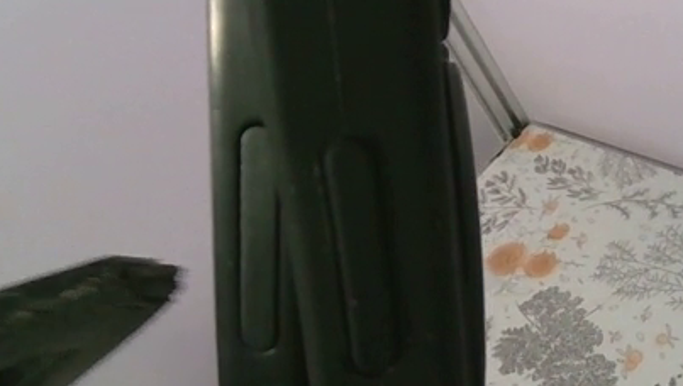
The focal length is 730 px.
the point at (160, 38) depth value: 0.661m
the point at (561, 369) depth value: 0.546m
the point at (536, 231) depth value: 0.673m
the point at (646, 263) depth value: 0.567m
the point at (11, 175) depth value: 0.646m
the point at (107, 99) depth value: 0.659m
